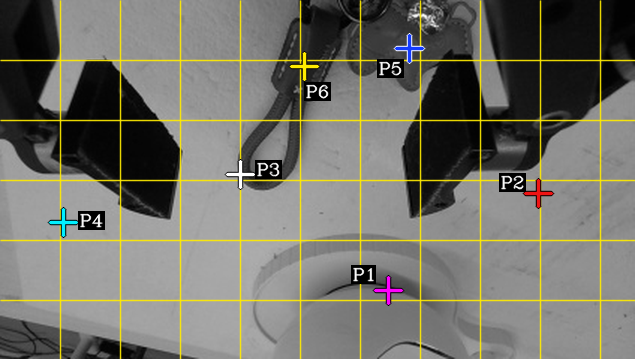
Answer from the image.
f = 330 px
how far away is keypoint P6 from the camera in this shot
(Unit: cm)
14.0
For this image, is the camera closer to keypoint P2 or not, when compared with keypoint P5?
No.
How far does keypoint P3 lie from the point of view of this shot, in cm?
18.7
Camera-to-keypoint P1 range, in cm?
22.1
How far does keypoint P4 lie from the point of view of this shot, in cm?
22.6
